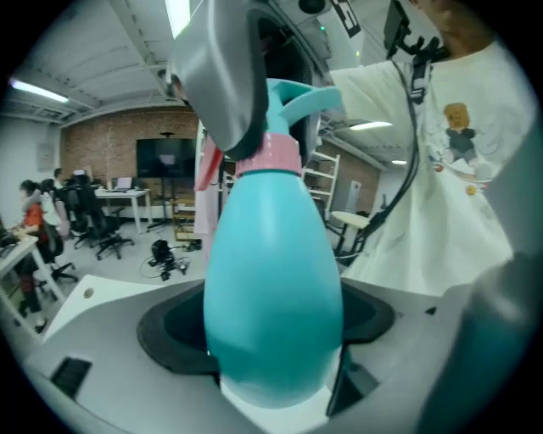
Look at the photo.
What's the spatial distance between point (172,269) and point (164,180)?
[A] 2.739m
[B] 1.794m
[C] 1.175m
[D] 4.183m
[B] 1.794m
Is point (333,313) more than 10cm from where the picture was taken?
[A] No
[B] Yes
[A] No
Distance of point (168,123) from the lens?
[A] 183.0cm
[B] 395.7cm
[A] 183.0cm
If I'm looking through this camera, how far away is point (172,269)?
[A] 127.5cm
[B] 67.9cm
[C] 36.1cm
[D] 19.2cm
[A] 127.5cm
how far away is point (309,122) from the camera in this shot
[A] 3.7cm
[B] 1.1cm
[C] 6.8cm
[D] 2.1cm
[C] 6.8cm
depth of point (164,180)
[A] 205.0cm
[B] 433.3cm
[A] 205.0cm
